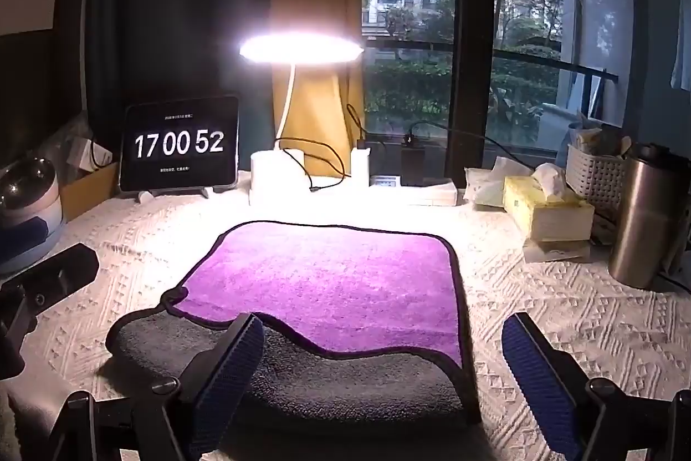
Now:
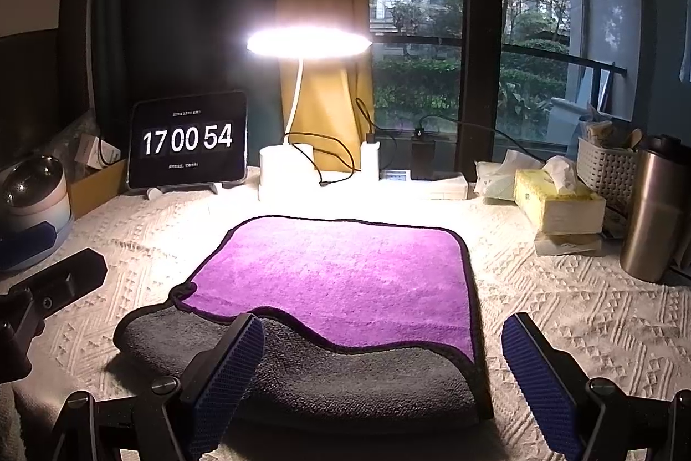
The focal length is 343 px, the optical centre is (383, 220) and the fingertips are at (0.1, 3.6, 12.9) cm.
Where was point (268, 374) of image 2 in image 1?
[259, 379]
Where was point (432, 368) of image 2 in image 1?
[420, 373]
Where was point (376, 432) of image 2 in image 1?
[365, 436]
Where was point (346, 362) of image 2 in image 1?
[336, 367]
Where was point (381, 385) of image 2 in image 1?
[370, 390]
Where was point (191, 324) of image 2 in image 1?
[183, 328]
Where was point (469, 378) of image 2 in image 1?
[456, 383]
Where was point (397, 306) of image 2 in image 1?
[386, 312]
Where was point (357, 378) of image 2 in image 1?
[346, 383]
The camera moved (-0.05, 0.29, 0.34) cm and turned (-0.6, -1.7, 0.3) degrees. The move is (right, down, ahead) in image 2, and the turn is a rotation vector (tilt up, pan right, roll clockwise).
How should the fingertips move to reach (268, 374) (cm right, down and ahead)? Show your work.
Same point in image 1: (259, 379)
Lens distortion: too large to triangulate
Estimated depth ≈ 18.4 cm
Right of the camera ≈ -6.9 cm
Down from the camera ≈ 9.3 cm
Offset = (right, down, depth) - fingertips = (-6.9, 9.3, 18.4) - (0.1, 3.6, 12.9) = (-7.0, 5.7, 5.5) cm
Between the fingers? no
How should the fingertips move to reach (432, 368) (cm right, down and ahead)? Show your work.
Same point in image 1: (420, 373)
Lens distortion: small
With the camera's turn undone = (420, 373) rotated by (0.6, 1.7, -0.3) degrees = (431, 369)
Shift in x = 431 - 432 = -1 px, too small to triangulate
Estimated depth ≈ 21.7 cm
Right of the camera ≈ 3.4 cm
Down from the camera ≈ 10.1 cm
Offset = (right, down, depth) - fingertips = (3.4, 10.1, 21.7) - (0.1, 3.6, 12.9) = (3.3, 6.5, 8.8) cm
Between the fingers? no
